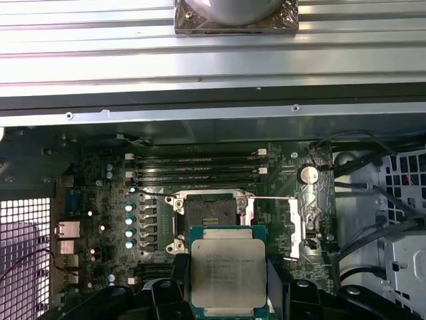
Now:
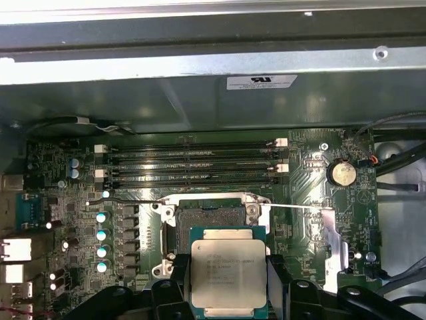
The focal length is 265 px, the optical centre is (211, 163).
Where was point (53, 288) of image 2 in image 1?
[93, 260]
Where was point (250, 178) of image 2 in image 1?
[239, 178]
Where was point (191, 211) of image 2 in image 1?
[196, 203]
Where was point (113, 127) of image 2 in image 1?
[139, 140]
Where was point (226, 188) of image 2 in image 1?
[222, 185]
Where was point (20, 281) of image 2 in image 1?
[72, 252]
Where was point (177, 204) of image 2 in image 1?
[185, 197]
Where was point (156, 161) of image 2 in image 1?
[169, 165]
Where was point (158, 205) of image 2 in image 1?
[171, 198]
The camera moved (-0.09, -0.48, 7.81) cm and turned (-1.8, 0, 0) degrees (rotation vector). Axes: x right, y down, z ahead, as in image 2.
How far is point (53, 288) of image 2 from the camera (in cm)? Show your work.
In image 1: (93, 260)
Lens distortion: small
Corrected for the turn = (93, 260) rotated by (1.8, 0, 0) degrees = (94, 251)
Shift in x = 94 − 53 = 41 px
Pixels from centre = 94 − 211 = -117 px
Depth = (focal length × move right − pixels from centre × move ahead) ÷ shift = (265 × (-0.09) − (-117) × 7.81) ÷ 41 = (-23.85 − (-913.77)) ÷ 41 = 889.92 ÷ 41 = 21.7 cm
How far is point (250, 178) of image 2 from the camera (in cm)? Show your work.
In image 1: (239, 178)
Lens distortion: small
Corrected for the turn = (239, 178) rotated by (1.8, 0, 0) degrees = (239, 170)
Shift in x = 239 − 250 = -11 px
Pixels from centre = 239 − 211 = 28 px
Depth = (focal length × move right − pixels from centre × move ahead) ÷ shift = (265 × (-0.09) − 28 × 7.81) ÷ (-11) = (-23.85 − 218.68) ÷ (-11) = -242.53 ÷ (-11) = 22.0 cm
